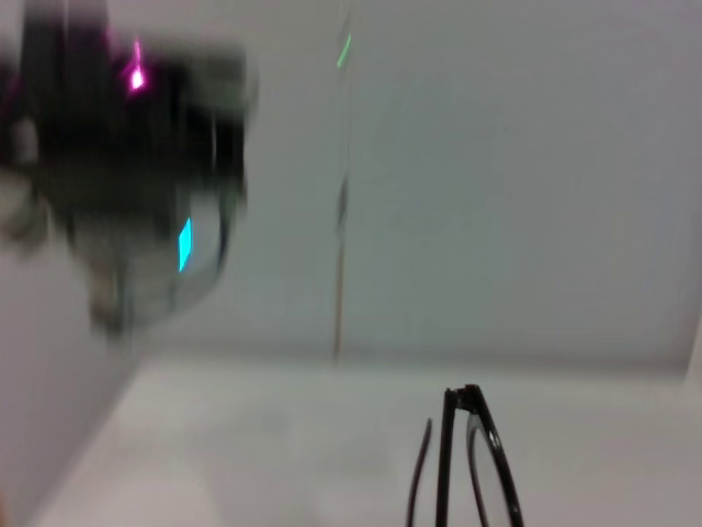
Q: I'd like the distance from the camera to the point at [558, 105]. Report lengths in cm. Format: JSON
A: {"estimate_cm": 64.4}
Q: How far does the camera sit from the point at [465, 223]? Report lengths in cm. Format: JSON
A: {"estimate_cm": 67.8}
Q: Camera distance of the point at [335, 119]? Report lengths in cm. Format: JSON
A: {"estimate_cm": 64.0}
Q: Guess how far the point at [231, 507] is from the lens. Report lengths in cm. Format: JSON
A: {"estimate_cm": 40.4}
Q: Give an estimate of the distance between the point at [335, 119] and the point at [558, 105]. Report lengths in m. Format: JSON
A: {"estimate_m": 0.216}
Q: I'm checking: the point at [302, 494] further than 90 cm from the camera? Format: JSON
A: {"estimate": false}
